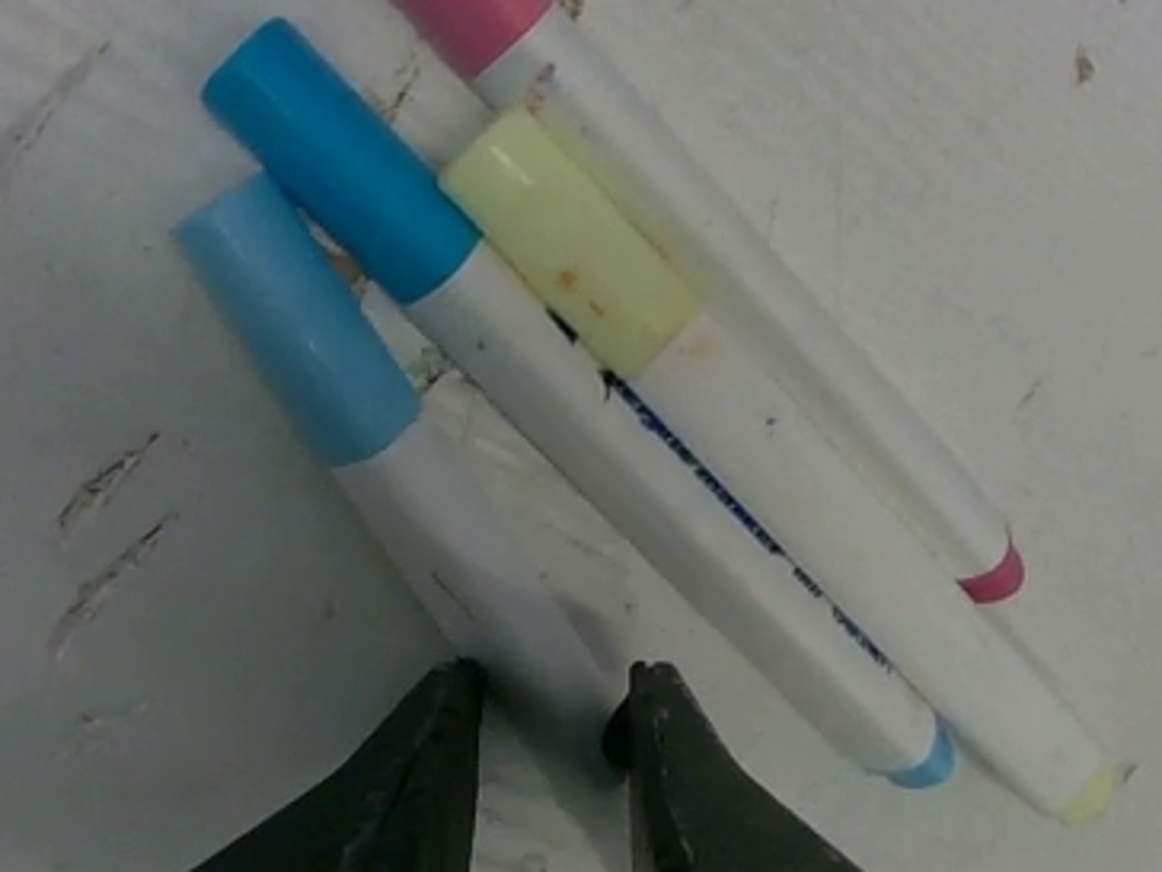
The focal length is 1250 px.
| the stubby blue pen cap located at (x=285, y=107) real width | 12 mm. |
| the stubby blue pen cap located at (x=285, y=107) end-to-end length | 30 mm. |
